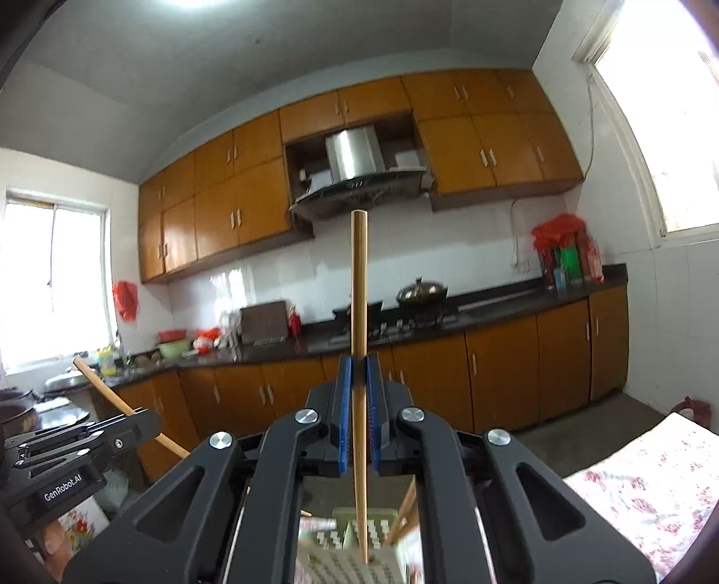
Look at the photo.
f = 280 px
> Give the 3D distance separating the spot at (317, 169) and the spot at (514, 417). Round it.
Estimated: 85 inches.
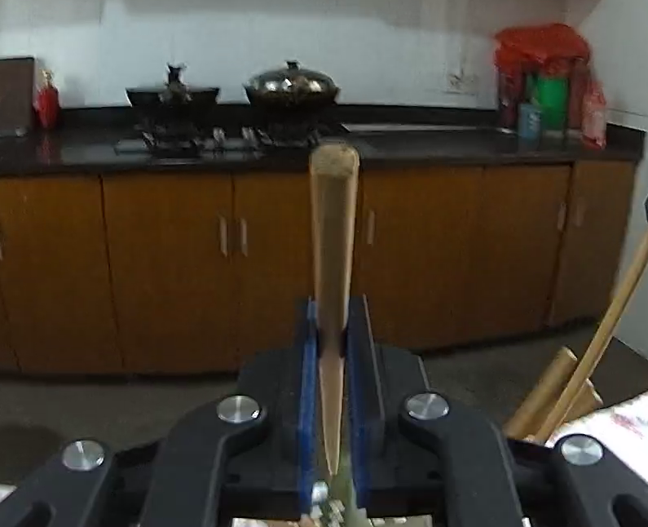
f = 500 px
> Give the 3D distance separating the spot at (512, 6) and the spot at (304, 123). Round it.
Estimated: 45 inches.
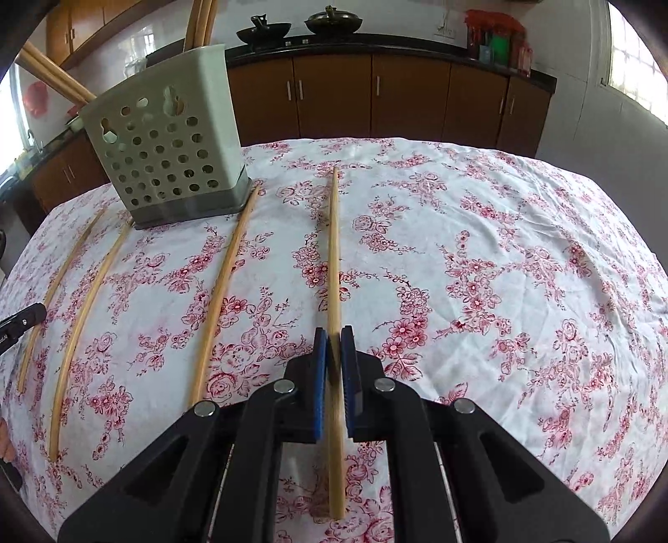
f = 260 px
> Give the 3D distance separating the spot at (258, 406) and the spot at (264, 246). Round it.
Estimated: 5 inches.
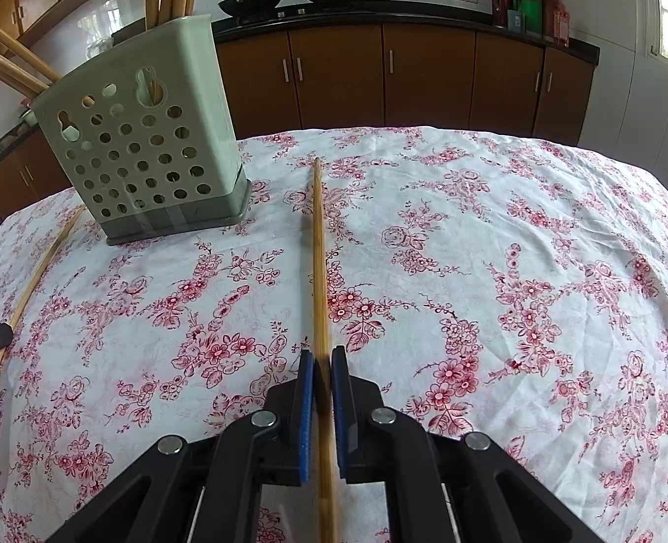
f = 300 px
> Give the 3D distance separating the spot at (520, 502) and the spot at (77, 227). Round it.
Estimated: 15 inches.
